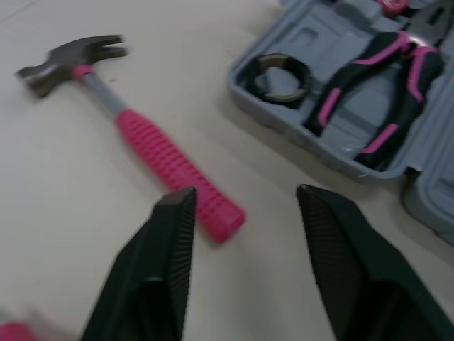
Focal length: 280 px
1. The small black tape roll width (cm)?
4 centimeters
